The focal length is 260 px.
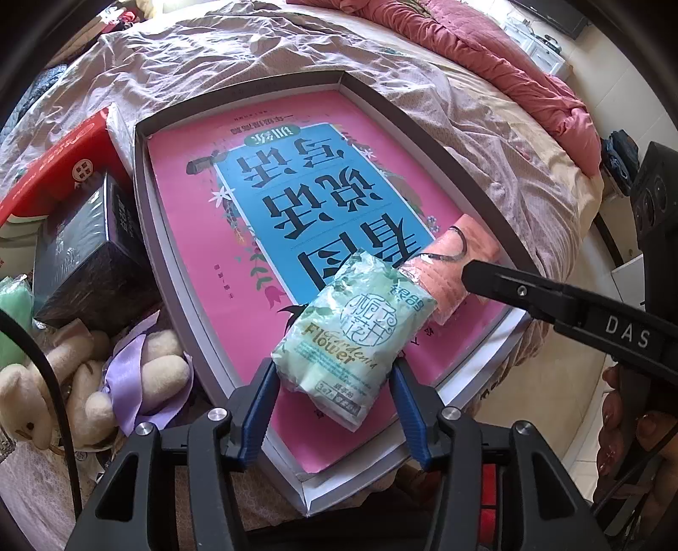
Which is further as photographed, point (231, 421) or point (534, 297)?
point (534, 297)

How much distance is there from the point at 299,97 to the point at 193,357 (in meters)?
0.265

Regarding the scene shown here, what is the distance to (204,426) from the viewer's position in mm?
68

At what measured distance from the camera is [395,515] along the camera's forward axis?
149mm

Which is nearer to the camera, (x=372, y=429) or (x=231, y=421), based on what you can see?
(x=231, y=421)

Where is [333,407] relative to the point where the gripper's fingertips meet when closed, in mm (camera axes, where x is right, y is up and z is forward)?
(-1, -13, -27)

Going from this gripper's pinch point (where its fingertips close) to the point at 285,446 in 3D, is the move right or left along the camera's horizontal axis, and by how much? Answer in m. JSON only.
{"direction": "left", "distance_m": 0.027}

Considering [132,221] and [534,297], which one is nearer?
[534,297]

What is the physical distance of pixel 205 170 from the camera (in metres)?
0.166

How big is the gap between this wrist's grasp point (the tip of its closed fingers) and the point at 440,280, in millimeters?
81

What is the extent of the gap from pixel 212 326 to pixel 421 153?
222 mm

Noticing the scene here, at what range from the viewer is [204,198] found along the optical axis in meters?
0.159

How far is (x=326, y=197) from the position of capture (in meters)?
0.178

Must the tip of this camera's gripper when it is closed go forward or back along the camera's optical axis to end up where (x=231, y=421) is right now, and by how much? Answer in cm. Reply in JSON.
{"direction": "back", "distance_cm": 5.6}

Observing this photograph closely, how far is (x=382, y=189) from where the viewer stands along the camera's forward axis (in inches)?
7.53

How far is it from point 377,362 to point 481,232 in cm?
14.7

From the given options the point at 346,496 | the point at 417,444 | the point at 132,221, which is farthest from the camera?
the point at 132,221

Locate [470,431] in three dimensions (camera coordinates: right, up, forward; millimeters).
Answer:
(41, -41, 64)

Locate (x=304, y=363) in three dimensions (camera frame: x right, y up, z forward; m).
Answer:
(-0.014, -0.029, 0.109)

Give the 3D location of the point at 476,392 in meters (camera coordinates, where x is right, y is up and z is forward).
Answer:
(0.078, -0.053, 0.123)

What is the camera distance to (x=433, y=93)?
23.5 centimetres

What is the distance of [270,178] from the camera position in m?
0.175

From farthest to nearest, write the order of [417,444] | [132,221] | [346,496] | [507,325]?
[507,325]
[132,221]
[346,496]
[417,444]

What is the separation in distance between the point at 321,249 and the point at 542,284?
129 mm

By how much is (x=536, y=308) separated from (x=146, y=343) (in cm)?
18.2

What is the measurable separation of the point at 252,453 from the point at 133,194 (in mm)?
177

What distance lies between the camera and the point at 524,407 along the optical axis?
28.90 inches
